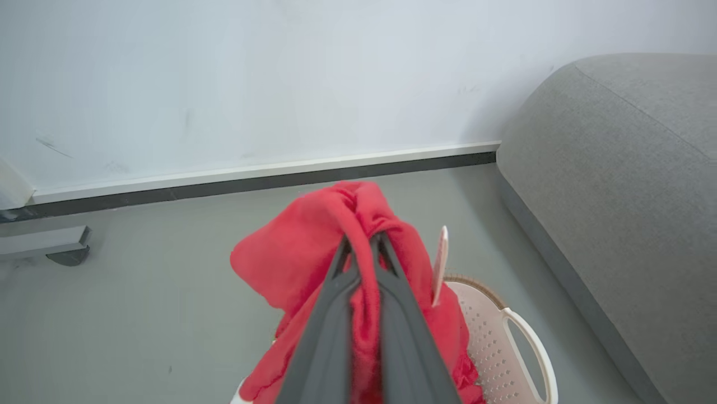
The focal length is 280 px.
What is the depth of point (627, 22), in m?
0.542
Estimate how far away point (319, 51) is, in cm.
47.9
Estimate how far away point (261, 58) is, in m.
0.470
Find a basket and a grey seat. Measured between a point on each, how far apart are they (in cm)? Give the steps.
Basket: at (504, 379), depth ≈ 34.5 cm
Grey seat: at (608, 149), depth ≈ 37.0 cm
Difference in the image plane ≈ 34.2 cm
Depth difference = 37.0 − 34.5 = 2.5 cm
Total distance = √(difference in the image plane² + depth difference²) = √(34.2² + 2.5²) = 34.3 cm
